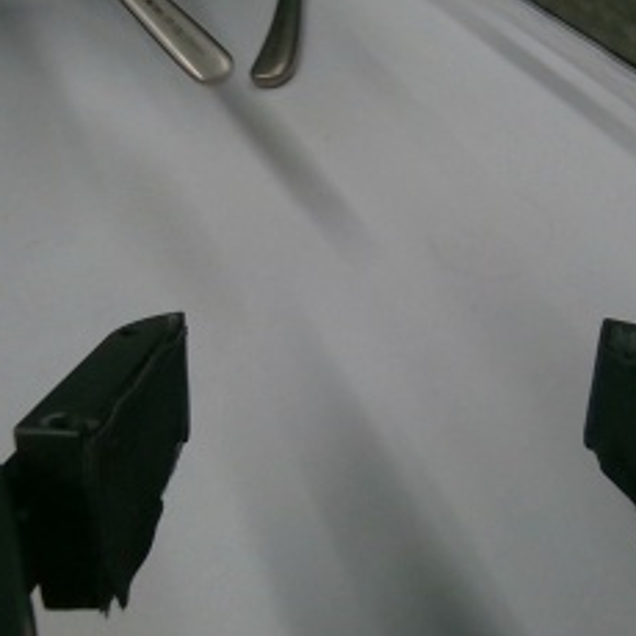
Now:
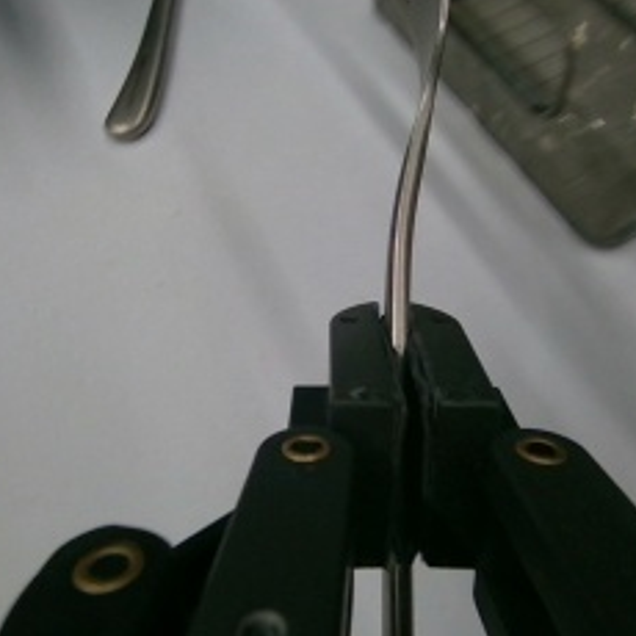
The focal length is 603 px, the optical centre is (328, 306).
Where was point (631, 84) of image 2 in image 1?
out of view
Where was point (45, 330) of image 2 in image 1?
[211, 237]
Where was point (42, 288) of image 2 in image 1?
[204, 205]
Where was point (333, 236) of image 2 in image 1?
[484, 147]
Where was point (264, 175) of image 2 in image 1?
[407, 105]
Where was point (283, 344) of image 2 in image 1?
[451, 235]
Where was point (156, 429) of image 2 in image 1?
[334, 311]
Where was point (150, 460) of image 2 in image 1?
[333, 337]
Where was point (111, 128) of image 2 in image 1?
[255, 77]
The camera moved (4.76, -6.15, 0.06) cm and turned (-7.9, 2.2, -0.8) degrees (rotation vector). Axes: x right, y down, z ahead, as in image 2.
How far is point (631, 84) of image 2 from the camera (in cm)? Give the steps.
Same point in image 1: out of view, so can't triangulate
Depth: about 14.4 cm
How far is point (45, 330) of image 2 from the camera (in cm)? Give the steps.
Same point in image 1: (211, 237)
Lens distortion: small
With the camera's turn undone = (211, 237) rotated by (7.9, -2.2, 0.8) degrees = (185, 148)
Parallax in y = 148 - 330 = -182 px
Pixels from centre = 148 - 306 = -158 px
Depth = (focal length * move down - pixels from centre * move ahead) / parallax = (603 * (-6.15) - (-158) * 0.06) / (-182) = (-3708.45 - (-9.48)) / (-182) = -3698.97 / (-182) = 20.3 cm
